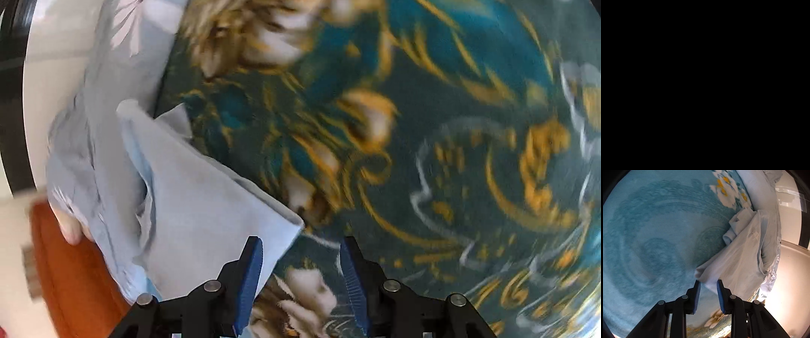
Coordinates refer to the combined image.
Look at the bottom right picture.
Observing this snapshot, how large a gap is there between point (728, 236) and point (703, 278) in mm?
84

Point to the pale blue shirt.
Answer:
[742, 252]

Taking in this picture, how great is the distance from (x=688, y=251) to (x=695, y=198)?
3.37 inches

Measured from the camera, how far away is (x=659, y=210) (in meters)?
0.069

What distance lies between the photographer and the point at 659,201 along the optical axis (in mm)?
63

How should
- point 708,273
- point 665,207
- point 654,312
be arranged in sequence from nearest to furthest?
point 654,312, point 665,207, point 708,273

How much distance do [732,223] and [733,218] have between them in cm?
1.7

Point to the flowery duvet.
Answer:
[744, 198]

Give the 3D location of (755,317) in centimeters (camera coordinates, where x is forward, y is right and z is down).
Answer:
(4.9, 4.4, 5.4)

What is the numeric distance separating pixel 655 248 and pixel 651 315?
0.078 meters

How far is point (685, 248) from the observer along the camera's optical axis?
0.116m

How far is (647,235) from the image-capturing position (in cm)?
7.0

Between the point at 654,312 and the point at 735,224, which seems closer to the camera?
the point at 654,312

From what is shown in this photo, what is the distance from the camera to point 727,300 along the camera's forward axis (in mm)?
76

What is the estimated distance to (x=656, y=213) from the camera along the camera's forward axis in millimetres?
69

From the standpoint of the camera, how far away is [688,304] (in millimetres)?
71

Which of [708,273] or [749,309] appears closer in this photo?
[749,309]

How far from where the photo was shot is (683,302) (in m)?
0.068

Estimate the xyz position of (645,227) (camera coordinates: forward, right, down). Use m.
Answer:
(0.066, -0.071, -0.037)

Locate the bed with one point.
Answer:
[654,234]
